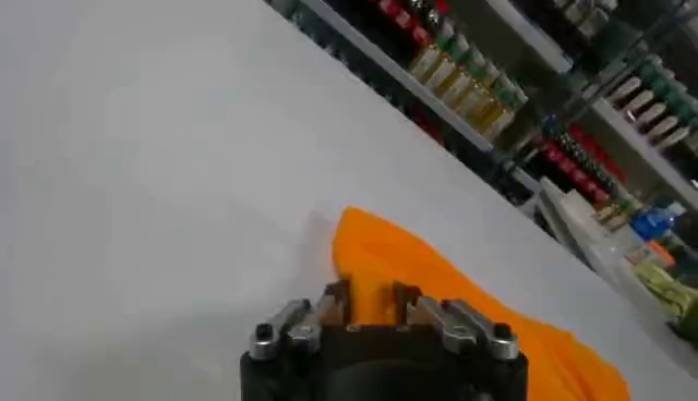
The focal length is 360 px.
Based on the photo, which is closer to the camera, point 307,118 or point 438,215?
point 307,118

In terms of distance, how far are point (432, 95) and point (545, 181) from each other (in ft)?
1.586

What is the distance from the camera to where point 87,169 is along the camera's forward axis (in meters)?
0.177

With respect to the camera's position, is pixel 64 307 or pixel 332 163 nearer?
pixel 64 307

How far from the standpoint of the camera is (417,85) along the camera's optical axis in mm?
1244

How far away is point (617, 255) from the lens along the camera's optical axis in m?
0.975

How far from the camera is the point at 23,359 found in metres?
0.118

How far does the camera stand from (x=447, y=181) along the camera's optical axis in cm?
52.0

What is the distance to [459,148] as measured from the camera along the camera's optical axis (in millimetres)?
1554

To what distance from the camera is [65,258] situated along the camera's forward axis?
0.145 m

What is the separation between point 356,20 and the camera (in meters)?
1.191

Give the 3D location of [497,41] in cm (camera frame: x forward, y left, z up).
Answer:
(147.4, -60.8, 67.3)

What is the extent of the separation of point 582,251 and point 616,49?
64.0 cm

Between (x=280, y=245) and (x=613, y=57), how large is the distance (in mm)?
1299

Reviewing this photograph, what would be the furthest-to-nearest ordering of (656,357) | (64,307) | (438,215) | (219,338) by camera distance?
(656,357) → (438,215) → (219,338) → (64,307)

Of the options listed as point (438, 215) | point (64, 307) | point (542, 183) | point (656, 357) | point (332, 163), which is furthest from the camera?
point (542, 183)

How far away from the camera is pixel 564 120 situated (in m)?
1.172

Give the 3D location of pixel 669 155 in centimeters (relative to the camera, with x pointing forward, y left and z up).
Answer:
(140.3, -125.2, 19.6)

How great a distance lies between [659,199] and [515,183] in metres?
0.850

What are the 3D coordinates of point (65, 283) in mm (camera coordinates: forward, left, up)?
(139, 111, -31)

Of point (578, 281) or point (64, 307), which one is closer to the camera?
point (64, 307)

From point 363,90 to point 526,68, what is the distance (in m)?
1.223

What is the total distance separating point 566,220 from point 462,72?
1.958 feet
